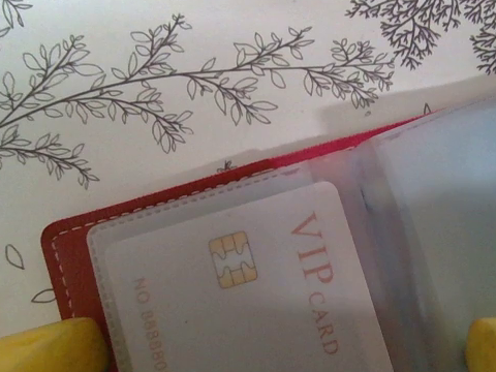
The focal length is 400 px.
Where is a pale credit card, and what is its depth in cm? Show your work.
Location: (239, 308)
Opposite edges: (119, 363), (372, 306)
Size in the image = sqrt((372 - 119)^2 + (363 - 306)^2) = 259 px
Actual size ≈ 5.9 cm
Distance = focal length * actual size / size in the image = 400 * 5.9 / 259 = 9.1 cm
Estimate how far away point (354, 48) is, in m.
0.104
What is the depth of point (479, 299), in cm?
8.8
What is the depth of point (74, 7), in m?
0.102
